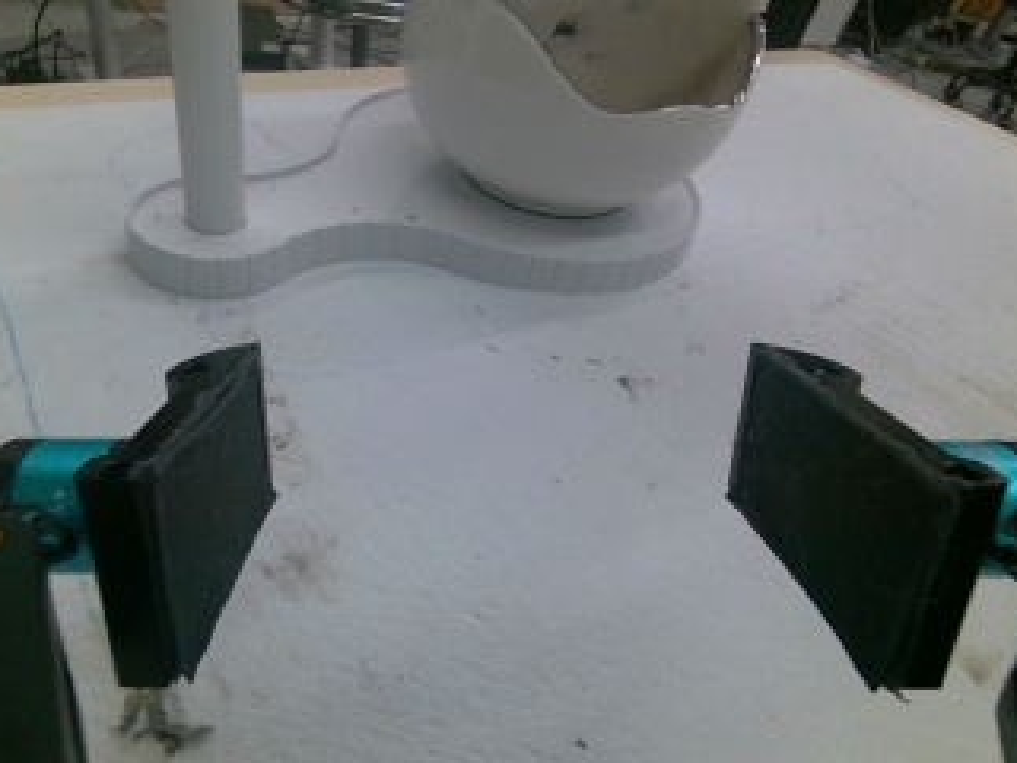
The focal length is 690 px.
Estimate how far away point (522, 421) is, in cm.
21.4
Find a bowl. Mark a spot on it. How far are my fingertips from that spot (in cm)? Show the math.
Where the fingertips would meet: at (501, 427), depth ≈ 11.4 cm
Bowl: at (570, 157), depth ≈ 24.0 cm
Forward = object depth − fingertip depth = 24.0 − 11.4 = 12.6 cm
Right of the fingertips ≈ 3.5 cm
Down from the fingertips ≈ -8.5 cm
Distance = √(forward² + right² + down²) = √(12.6² + 3.5² + (-8.5)²) = 15.6 cm
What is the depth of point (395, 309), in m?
0.244
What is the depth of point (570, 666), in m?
0.159
